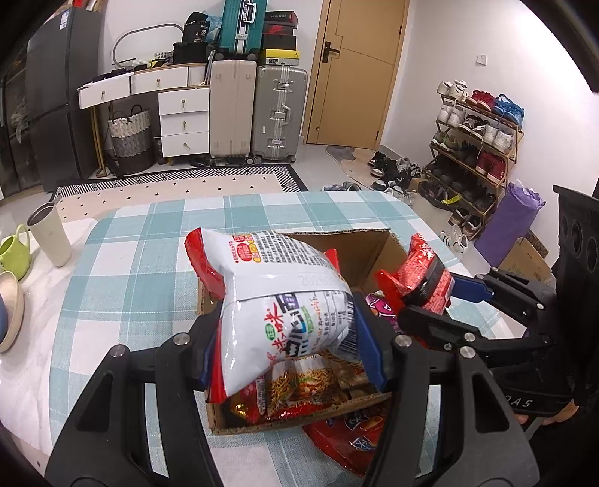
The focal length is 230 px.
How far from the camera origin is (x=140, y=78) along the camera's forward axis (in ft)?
3.745

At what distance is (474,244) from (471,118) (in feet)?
3.412

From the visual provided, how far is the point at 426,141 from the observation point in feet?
6.821

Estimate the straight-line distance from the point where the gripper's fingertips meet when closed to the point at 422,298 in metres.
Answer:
0.095

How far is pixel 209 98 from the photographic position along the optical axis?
1.418 metres

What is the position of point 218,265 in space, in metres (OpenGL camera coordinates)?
(-0.033, -0.014, -0.099)

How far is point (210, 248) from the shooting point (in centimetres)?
10.3

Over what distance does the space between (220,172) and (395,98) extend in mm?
2345

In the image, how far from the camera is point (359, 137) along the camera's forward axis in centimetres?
265.1

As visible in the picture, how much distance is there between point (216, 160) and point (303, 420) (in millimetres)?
1938

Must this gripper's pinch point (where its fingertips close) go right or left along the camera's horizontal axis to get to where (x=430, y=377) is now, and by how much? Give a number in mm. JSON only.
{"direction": "right", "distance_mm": 49}

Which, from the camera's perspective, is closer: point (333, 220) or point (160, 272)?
point (160, 272)

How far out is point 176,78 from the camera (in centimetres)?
124.7

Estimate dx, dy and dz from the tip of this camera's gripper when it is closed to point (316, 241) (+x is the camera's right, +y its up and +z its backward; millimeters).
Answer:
(27, 28, -133)

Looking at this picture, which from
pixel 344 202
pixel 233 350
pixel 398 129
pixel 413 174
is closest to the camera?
pixel 233 350

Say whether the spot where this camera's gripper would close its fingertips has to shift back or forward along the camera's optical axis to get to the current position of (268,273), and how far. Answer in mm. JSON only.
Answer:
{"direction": "back", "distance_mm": 35}

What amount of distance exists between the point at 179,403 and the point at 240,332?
1.45 inches

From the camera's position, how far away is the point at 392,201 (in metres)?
0.515

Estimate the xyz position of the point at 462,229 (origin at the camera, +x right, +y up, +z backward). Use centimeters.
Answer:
(141.4, 4.6, -154.2)

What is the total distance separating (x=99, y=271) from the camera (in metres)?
0.295

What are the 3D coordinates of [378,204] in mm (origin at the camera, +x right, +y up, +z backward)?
(191, 69, -490)

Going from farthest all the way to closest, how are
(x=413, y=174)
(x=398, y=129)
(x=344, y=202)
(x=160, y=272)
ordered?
(x=398, y=129) > (x=413, y=174) > (x=344, y=202) > (x=160, y=272)

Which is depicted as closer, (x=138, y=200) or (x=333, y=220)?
(x=333, y=220)

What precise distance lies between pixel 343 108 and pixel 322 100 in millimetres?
284

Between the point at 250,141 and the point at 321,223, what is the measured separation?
1.557m

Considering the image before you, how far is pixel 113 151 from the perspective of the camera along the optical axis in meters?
1.596

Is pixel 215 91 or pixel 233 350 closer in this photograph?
pixel 233 350
